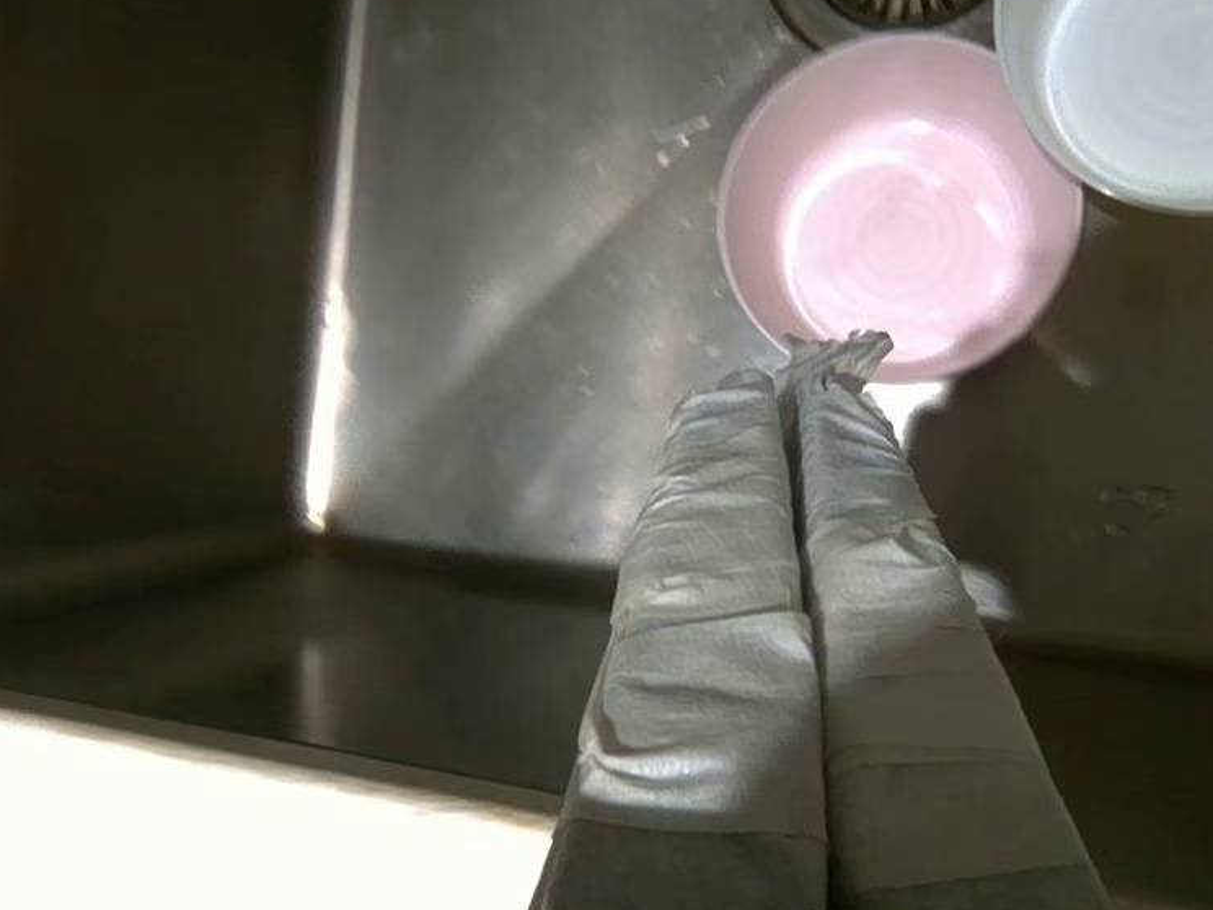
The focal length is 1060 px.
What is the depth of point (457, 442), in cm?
42.6
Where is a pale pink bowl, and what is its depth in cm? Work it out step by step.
Location: (902, 204)
Opposite edges: (796, 69), (984, 359)
Apparent size = sqrt((984 - 796)^2 + (359 - 69)^2) = 346 px
True size ≈ 11.7 cm
Depth = focal length * true size / apparent size = 1060 * 11.7 / 346 = 35.8 cm
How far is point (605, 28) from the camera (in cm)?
40.7
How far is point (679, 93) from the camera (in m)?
0.401
